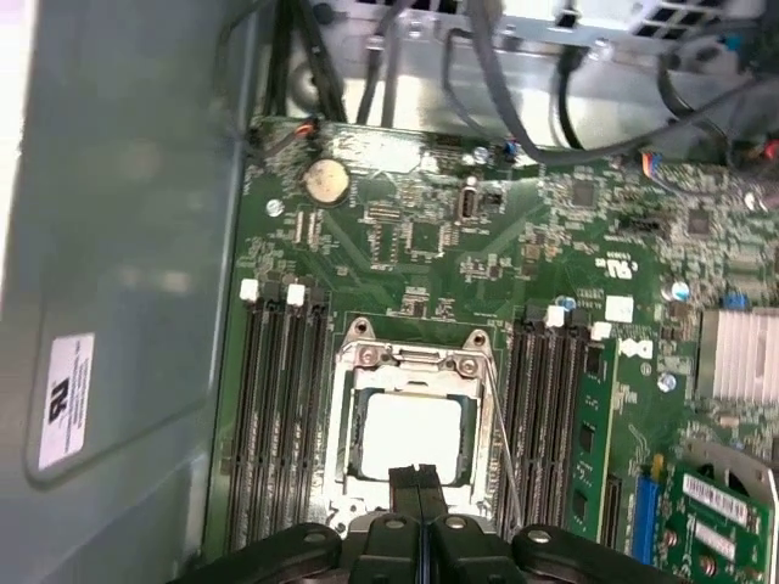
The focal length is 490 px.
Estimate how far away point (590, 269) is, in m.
0.23
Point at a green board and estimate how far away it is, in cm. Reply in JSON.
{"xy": [590, 234], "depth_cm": 23.1}
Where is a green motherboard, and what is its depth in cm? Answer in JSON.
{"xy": [555, 286], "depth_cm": 23.0}
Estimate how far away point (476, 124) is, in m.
0.24
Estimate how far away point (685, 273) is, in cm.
23.2
